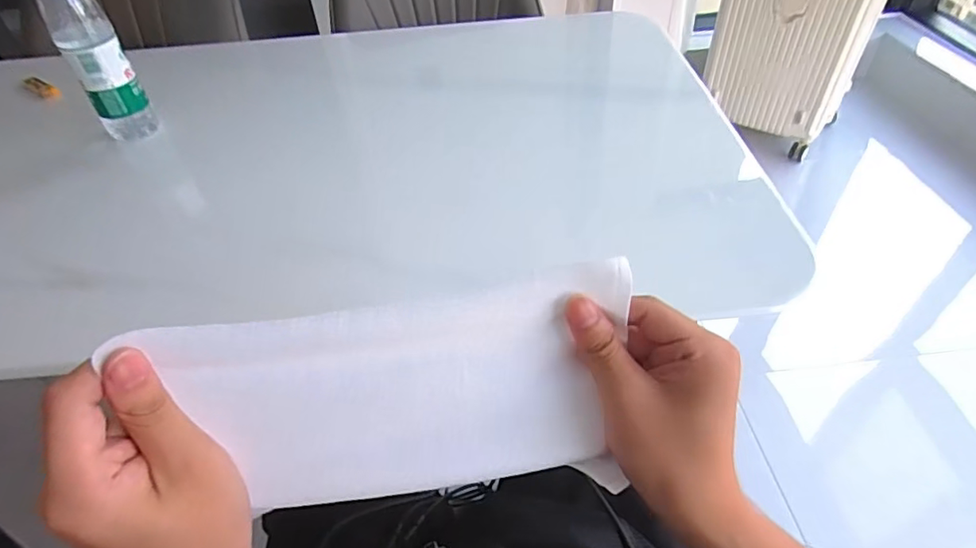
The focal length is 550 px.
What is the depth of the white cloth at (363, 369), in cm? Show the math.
Endpoints: (91, 366), (634, 281)
True size ≈ 27.1 cm
Size in pixels = √((634 − 91)² + (366 − 281)²) = 550 px
Distance = focal length × true size / size in pixels = 550 × 27.1 / 550 = 27.1 cm
